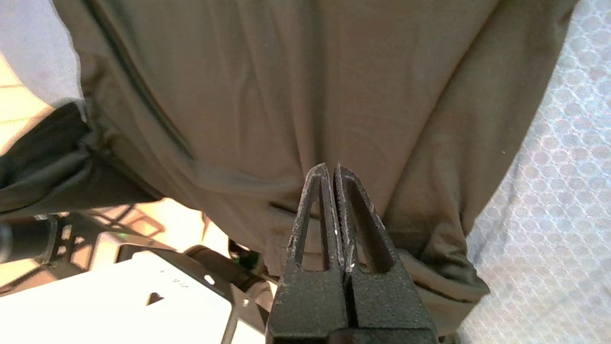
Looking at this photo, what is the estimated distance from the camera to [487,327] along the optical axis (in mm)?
211

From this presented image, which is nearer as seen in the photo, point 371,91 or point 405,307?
point 405,307

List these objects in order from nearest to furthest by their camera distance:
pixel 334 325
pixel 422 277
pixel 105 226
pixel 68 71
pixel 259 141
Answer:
pixel 334 325 < pixel 422 277 < pixel 259 141 < pixel 68 71 < pixel 105 226

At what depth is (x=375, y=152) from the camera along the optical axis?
0.638ft

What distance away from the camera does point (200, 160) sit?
0.941 feet

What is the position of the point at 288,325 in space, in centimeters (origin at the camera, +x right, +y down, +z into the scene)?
(-0.4, 3.4, 6.9)

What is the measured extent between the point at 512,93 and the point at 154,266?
49.3 cm

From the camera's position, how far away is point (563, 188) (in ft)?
0.510

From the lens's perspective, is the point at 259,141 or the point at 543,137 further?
the point at 259,141

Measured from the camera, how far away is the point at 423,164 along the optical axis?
0.185 m

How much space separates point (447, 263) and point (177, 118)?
24.6 cm

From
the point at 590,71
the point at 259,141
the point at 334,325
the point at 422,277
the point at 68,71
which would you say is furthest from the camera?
the point at 68,71

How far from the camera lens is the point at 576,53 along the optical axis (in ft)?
0.440

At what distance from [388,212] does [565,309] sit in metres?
0.115

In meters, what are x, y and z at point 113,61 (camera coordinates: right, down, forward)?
(-0.173, -0.100, 0.271)

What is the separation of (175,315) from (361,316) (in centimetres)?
41.9

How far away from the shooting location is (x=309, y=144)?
0.675 ft

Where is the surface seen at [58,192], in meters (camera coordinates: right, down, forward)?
(-0.272, 0.021, 0.332)

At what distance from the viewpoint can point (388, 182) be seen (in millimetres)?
193

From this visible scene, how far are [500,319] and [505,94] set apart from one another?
0.496 feet

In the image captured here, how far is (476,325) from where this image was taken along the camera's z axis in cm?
21.5

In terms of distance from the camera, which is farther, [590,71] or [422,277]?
[422,277]

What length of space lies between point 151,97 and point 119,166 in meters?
0.129
